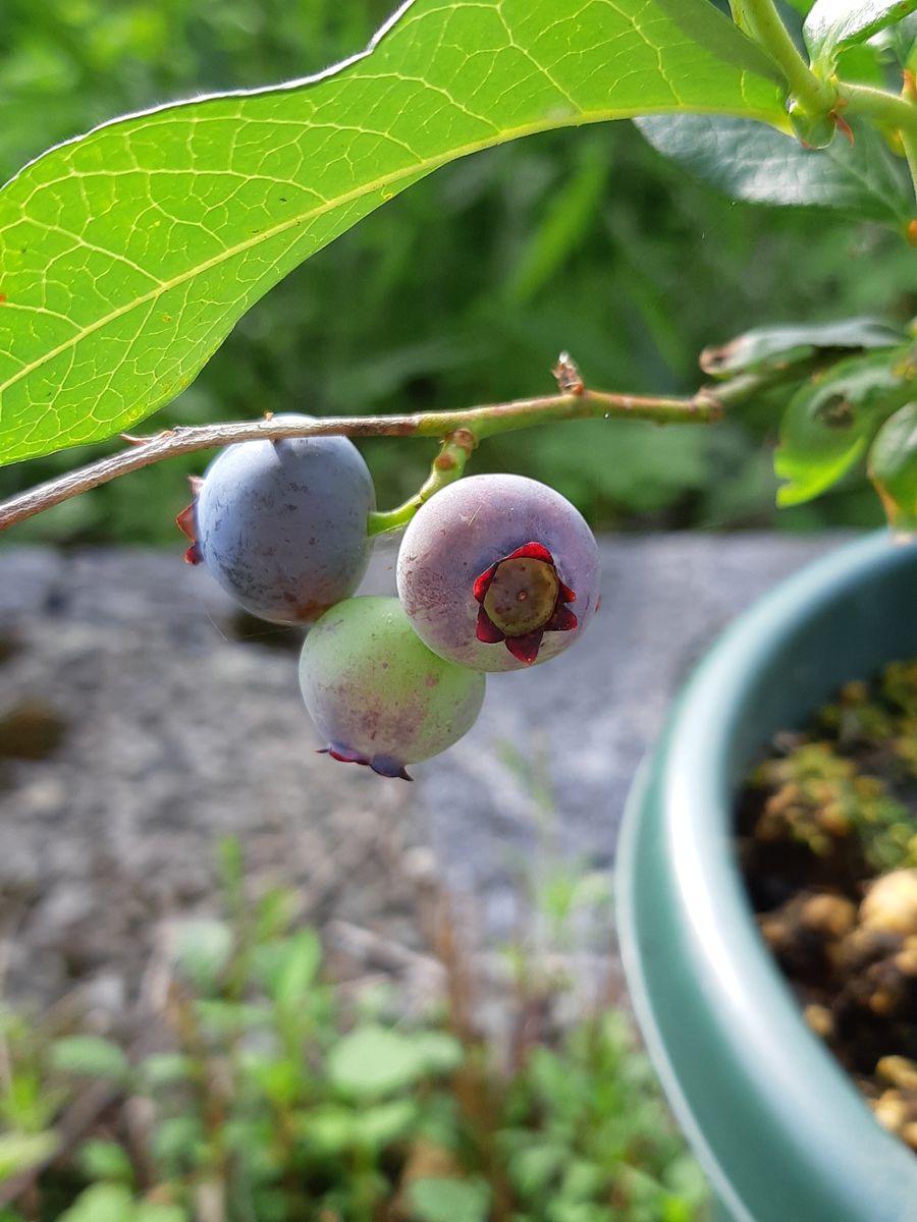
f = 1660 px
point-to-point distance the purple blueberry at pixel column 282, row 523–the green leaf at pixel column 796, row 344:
6.3 cm.
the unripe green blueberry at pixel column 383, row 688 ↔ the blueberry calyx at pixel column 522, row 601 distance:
1.3 cm.
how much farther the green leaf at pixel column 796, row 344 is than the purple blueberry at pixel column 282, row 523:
4.1 cm.
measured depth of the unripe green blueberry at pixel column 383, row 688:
11.5 cm.
